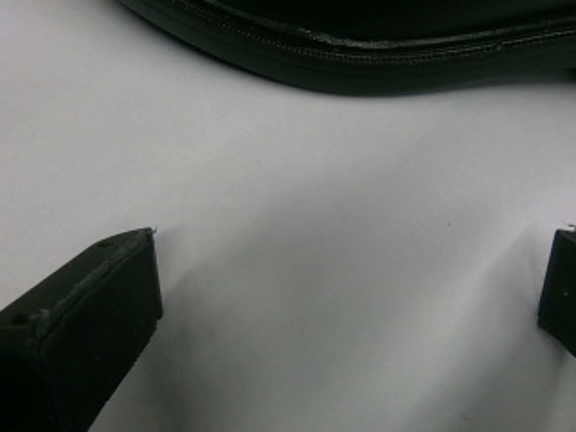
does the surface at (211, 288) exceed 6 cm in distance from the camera yes
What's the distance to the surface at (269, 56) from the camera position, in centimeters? about 13.2 cm
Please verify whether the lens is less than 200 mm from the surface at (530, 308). yes
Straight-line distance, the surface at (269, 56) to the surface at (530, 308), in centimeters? about 11.0 cm
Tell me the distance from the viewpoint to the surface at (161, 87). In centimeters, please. about 14.1 cm
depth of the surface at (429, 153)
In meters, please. about 0.121 m
